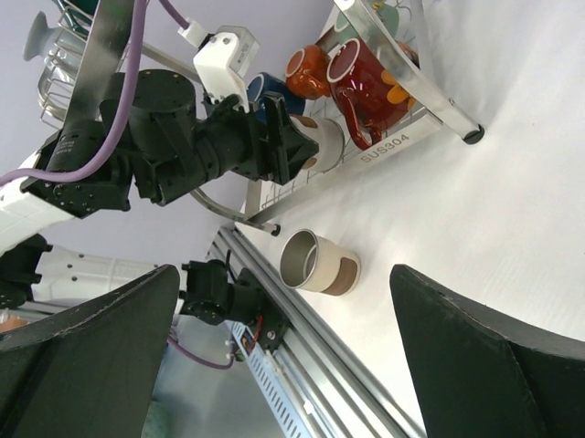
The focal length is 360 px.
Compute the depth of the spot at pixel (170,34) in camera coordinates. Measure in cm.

About 70.1 cm.

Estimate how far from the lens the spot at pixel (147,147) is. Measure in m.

Roughly 0.294 m from the viewpoint.

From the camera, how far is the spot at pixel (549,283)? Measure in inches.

11.7 in from the camera.

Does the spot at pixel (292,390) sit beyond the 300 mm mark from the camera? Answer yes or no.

yes

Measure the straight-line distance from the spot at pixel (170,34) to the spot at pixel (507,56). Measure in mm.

Straight line: 599 mm.

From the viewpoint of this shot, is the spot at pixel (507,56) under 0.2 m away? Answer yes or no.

no

